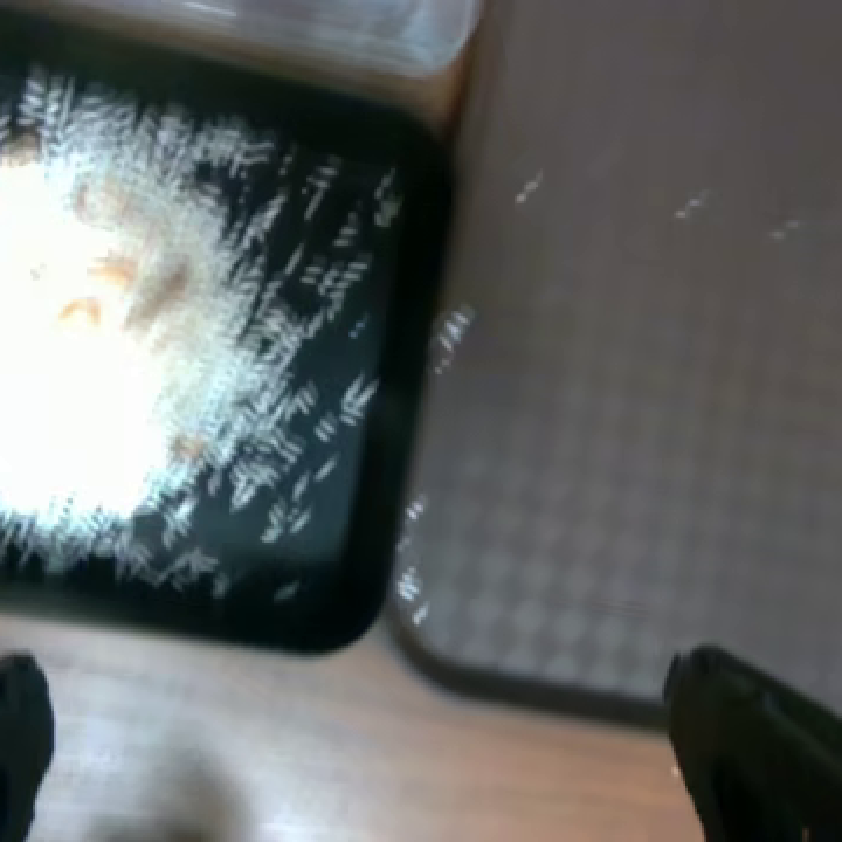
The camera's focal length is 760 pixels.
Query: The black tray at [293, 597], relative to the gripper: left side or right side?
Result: left
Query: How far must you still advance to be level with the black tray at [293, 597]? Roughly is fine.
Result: 0.15 m
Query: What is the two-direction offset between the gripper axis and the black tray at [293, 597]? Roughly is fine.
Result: left by 0.02 m and down by 0.11 m
